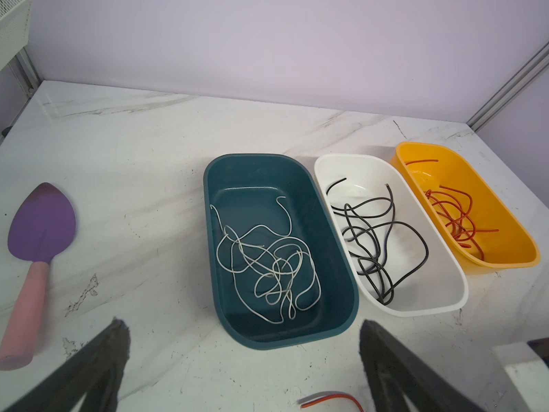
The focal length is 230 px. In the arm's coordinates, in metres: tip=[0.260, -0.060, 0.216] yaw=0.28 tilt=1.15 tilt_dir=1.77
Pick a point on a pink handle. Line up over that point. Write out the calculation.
Pink handle: pixel (20, 335)
Spot straight below the gripper: (213, 377)
Offset right in the image ≈ -0.182 m
Offset up in the image ≈ 0.027 m
Image right, in the arm's axes = (cos(yaw), sin(yaw)) = (cos(0.28), sin(0.28)) = (0.961, 0.276)
Image up, in the arm's axes = (-sin(yaw), cos(yaw)) = (-0.276, 0.961)
Move = offset right × image right + offset up × image up = -0.182 × (0.961, 0.276) + 0.027 × (-0.276, 0.961) = (-0.182, -0.024) m
New position = tip + move = (0.260, -0.060) + (-0.182, -0.024) = (0.078, -0.084) m
Distance to move = √((-0.182)² + (-0.024)²) = 0.184 m
Lined up to begin with (within 0.02 m)? 0.184 ≥ 0.02, so no
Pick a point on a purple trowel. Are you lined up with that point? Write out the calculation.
Purple trowel: pixel (43, 226)
Spot straight below the gripper: (213, 377)
Offset right in the image ≈ -0.229 m
Offset up in the image ≈ 0.147 m
Image right, in the arm's axes = (cos(yaw), sin(yaw)) = (cos(0.28), sin(0.28)) = (0.961, 0.276)
Image up, in the arm's axes = (-sin(yaw), cos(yaw)) = (-0.276, 0.961)
Move = offset right × image right + offset up × image up = -0.229 × (0.961, 0.276) + 0.147 × (-0.276, 0.961) = (-0.261, 0.078) m
New position = tip + move = (0.260, -0.060) + (-0.261, 0.078) = (-0.001, 0.018) m
Distance to move = √((-0.261)² + 0.078²) = 0.272 m
Lined up (within 0.02 m)? 0.272 ≥ 0.02, so no
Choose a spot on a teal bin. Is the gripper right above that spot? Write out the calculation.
Teal bin: pixel (244, 181)
Spot straight below the gripper: (213, 377)
Offset right in the image ≈ 0.030 m
Offset up in the image ≈ 0.248 m
Image right, in the arm's axes = (cos(yaw), sin(yaw)) = (cos(0.28), sin(0.28)) = (0.961, 0.276)
Image up, in the arm's axes = (-sin(yaw), cos(yaw)) = (-0.276, 0.961)
Move = offset right × image right + offset up × image up = 0.030 × (0.961, 0.276) + 0.248 × (-0.276, 0.961) = (-0.040, 0.247) m
New position = tip + move = (0.260, -0.060) + (-0.040, 0.247) = (0.220, 0.187) m
Distance to move = √((-0.040)² + 0.247²) = 0.250 m
Lined up (within 0.02 m)? 0.250 ≥ 0.02, so no
